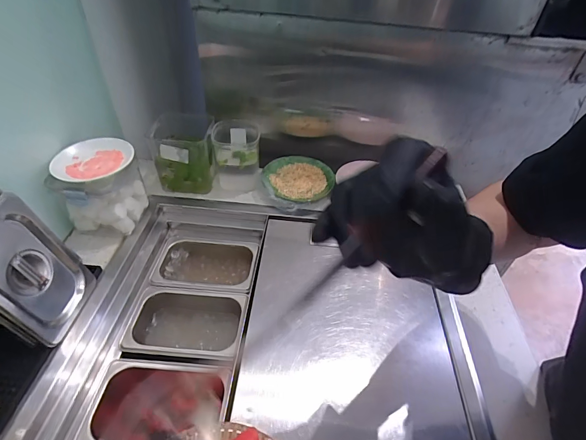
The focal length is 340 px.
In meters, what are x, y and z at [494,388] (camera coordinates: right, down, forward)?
(0.250, 0.208, 0.422)

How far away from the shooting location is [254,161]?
63.1cm

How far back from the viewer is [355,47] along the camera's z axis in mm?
705

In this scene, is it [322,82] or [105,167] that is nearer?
[105,167]

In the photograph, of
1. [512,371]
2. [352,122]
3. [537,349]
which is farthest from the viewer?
[537,349]

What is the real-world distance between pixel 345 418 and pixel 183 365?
0.723ft

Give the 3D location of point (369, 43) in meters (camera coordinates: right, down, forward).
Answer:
(0.155, -0.357, 0.688)

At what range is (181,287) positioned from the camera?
0.54m

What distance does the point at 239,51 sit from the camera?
80.1 cm

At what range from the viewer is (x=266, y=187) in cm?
62.2

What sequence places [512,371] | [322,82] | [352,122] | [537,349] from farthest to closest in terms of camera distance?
[537,349] > [322,82] > [352,122] > [512,371]

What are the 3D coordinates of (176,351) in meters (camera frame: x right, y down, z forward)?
(-0.159, 0.180, 0.467)

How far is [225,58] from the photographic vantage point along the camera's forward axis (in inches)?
32.49

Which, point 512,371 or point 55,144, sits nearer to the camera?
point 512,371

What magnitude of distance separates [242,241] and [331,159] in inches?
11.81

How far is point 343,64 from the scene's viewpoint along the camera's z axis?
2.521ft

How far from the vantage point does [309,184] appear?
2.147 ft

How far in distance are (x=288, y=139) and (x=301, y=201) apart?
0.21 metres

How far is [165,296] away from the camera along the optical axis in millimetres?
535

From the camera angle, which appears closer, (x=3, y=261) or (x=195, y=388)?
(x=3, y=261)

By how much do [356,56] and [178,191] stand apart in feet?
1.55

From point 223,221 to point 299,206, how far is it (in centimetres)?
14.3

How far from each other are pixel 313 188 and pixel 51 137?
0.45 m
